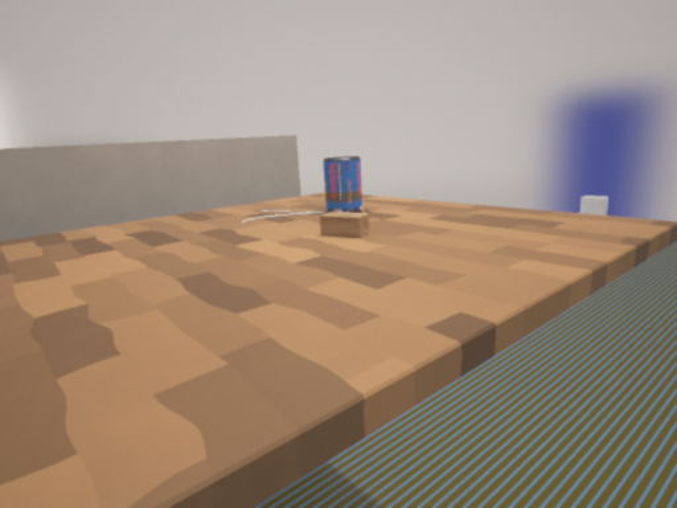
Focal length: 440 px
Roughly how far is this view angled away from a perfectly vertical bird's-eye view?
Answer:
75°
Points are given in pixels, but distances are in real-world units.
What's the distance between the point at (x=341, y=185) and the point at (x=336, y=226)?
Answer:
19 cm
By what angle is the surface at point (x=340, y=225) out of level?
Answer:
90°
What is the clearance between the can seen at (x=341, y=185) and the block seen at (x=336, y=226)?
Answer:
14 cm
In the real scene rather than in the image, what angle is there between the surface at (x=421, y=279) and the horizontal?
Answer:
0°
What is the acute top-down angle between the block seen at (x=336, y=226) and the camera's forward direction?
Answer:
59°
